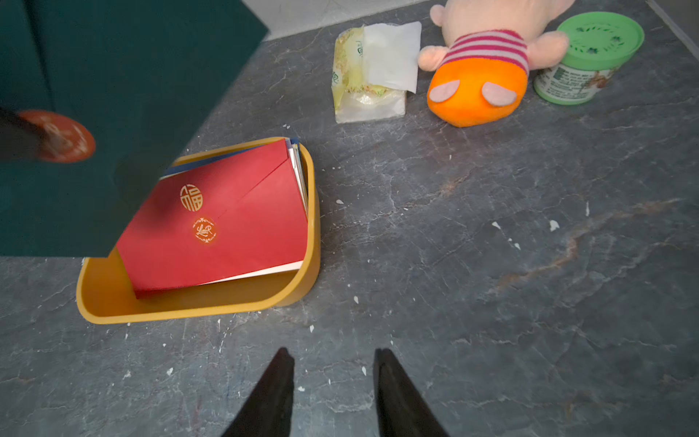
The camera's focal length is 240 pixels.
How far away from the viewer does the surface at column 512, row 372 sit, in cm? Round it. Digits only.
19
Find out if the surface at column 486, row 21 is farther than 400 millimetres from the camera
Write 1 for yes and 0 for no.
0
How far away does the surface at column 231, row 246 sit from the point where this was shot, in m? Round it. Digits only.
0.24
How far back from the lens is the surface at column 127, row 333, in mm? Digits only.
281
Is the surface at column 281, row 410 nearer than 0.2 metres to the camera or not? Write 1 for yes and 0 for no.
1
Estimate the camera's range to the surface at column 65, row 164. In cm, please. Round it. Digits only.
15
